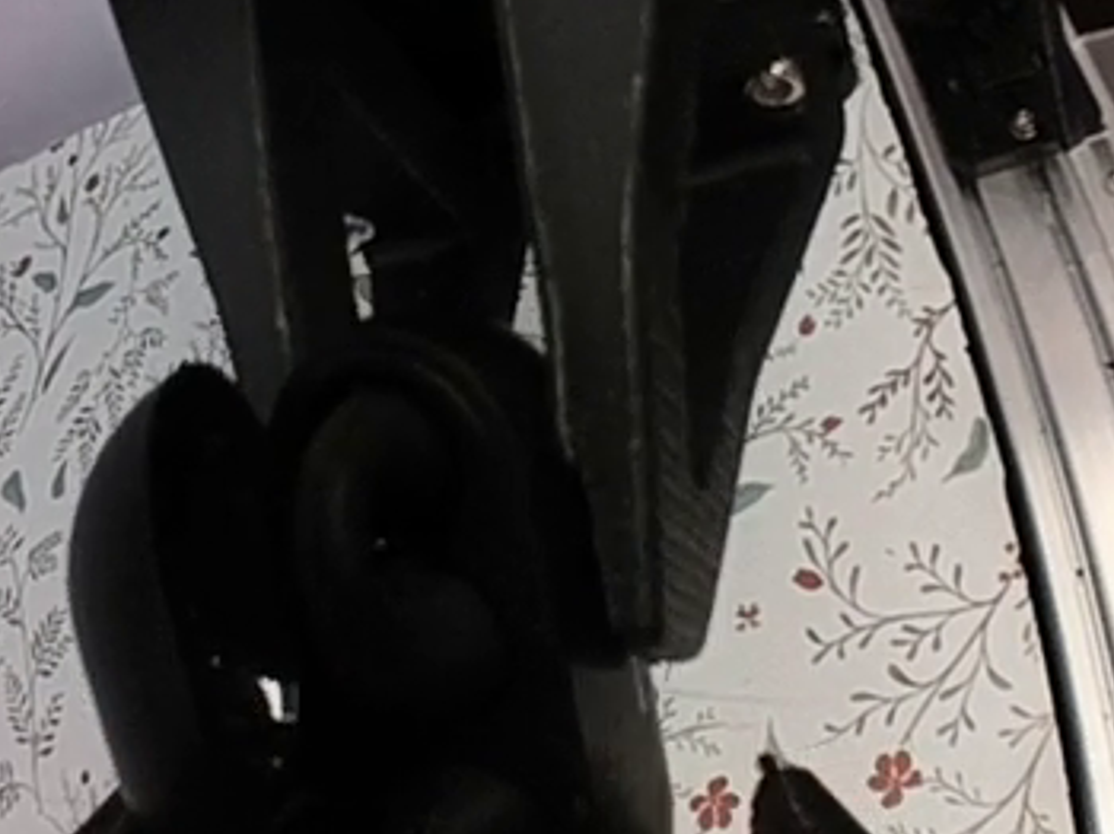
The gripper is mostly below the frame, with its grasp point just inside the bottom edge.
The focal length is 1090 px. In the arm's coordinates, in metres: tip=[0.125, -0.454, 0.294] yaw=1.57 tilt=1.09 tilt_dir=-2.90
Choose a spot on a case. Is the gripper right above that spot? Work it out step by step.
Case: pixel (383, 701)
Going straight down, the gripper lands at: (471, 821)
Offset right in the image ≈ 0.005 m, after correcting for the viewing angle (in raw pixels, the point is left of the landing spot)
Offset up in the image ≈ 0.007 m
Image right, in the arm's axes = (cos(yaw), sin(yaw)) = (cos(1.57), sin(1.57)) = (0.001, 1.000)
Image up, in the arm's axes = (-sin(yaw), cos(yaw)) = (-1.000, 0.001)
Move = offset right × image right + offset up × image up = 0.005 × (0.001, 1.000) + 0.007 × (-1.000, 0.001) = (-0.007, 0.005) m
New position = tip + move = (0.125, -0.454) + (-0.007, 0.005) = (0.118, -0.449) m
Length of the move = √((-0.007)² + 0.005²) = 0.009 m
Lined up (within 0.02 m)? 0.009 < 0.02, so yes
